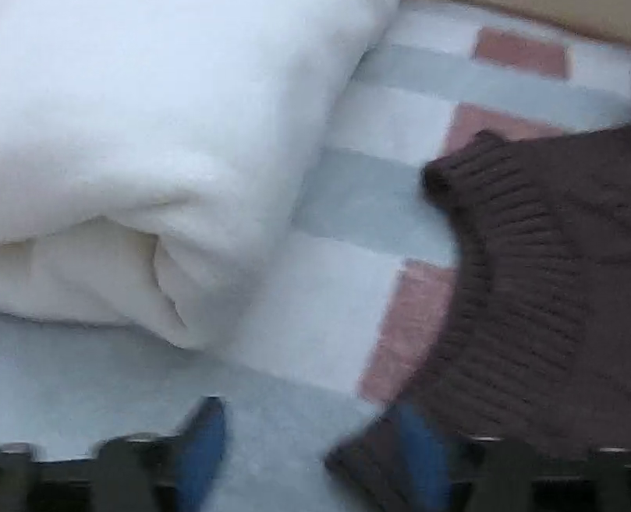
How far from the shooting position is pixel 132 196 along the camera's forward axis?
17.6cm

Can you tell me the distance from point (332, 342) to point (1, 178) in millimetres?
137

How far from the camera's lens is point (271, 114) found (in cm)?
22.1

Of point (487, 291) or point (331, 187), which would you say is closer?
point (487, 291)

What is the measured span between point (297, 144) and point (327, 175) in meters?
0.061

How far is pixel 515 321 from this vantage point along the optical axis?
21.4cm

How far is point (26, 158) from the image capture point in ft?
0.596

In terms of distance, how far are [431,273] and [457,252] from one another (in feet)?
0.057

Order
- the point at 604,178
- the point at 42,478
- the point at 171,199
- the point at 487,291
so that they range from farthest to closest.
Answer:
the point at 604,178 → the point at 487,291 → the point at 171,199 → the point at 42,478

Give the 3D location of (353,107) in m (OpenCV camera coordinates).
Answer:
(0.023, -0.089, 0.341)

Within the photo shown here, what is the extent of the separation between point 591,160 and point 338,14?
0.159 m

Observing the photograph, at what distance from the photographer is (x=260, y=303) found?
23.1 centimetres

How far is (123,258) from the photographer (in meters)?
0.186

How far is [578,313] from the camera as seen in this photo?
0.711ft

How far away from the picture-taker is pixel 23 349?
0.211 m

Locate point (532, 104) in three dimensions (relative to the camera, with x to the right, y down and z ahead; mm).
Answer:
(139, -99, 348)

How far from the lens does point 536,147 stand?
0.943 feet

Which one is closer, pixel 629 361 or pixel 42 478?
pixel 42 478

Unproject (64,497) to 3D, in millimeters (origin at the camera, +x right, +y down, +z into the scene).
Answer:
(-43, 41, 87)

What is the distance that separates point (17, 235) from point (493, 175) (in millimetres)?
210

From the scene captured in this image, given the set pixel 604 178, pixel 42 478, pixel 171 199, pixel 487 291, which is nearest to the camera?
pixel 42 478

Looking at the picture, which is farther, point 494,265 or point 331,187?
point 331,187

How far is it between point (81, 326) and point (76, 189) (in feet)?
0.216
